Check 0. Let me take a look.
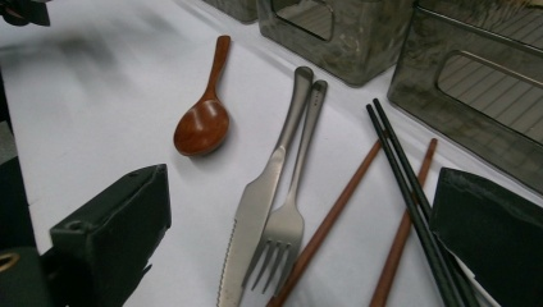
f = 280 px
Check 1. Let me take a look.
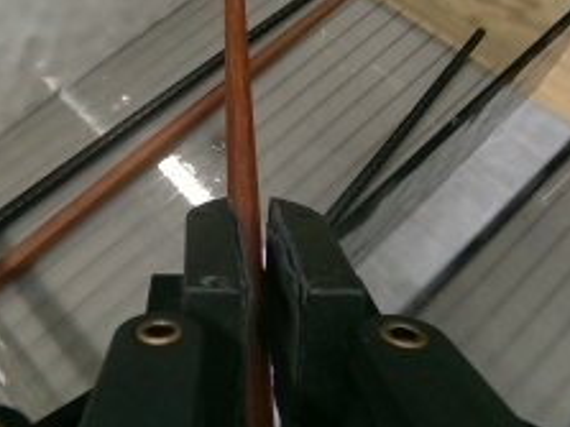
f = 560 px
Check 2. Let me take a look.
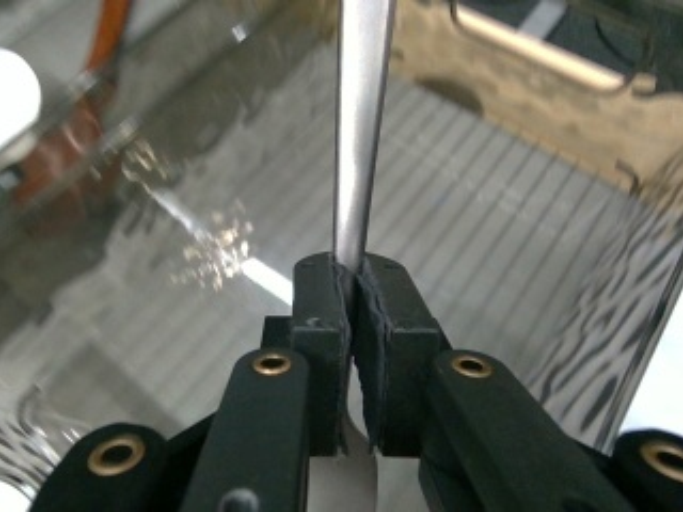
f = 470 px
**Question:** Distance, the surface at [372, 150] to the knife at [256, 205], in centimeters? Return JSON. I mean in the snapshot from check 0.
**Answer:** {"result_cm": 9.1}

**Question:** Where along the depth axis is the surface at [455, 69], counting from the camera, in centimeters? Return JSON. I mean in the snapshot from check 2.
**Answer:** {"result_cm": 24.3}

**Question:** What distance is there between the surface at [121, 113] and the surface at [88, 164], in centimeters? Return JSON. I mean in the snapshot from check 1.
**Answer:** {"result_cm": 2.9}

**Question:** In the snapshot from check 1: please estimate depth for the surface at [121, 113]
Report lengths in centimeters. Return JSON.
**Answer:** {"result_cm": 24.0}

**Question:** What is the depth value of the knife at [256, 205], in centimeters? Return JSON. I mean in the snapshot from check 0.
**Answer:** {"result_cm": 17.9}

